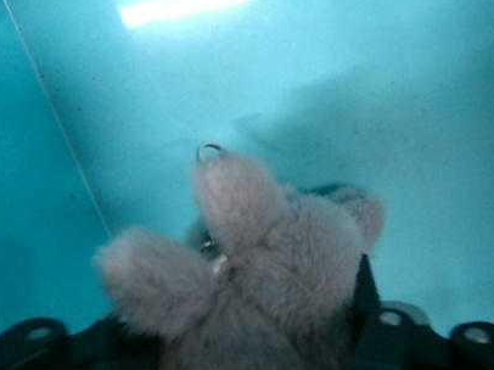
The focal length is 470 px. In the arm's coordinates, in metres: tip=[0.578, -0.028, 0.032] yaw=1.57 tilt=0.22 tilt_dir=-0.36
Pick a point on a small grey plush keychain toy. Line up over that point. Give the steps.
Small grey plush keychain toy: pixel (254, 270)
Spot straight below the gripper: (282, 237)
Gap right in the image: about 0.000 m
Gap up in the image: about 0.029 m (as if seen from straight overhead; perspective puts the point's pixel below the landing spot)
Image right, in the arm's axes = (cos(yaw), sin(yaw)) = (cos(1.57), sin(1.57)) = (0.001, 1.000)
Image up, in the arm's axes = (-sin(yaw), cos(yaw)) = (-1.000, 0.001)
Move = gap right * image right + gap up * image up = 0.000 * (0.001, 1.000) + 0.029 * (-1.000, 0.001) = (-0.029, 0.000) m
Target = tip + move = (0.578, -0.028) + (-0.029, 0.000) = (0.549, -0.028) m
Distance to move = sqrt((-0.029)^2 + 0.000^2) = 0.029 m
Already lined up (within 0.02 m)? 0.029 >= 0.02, so no
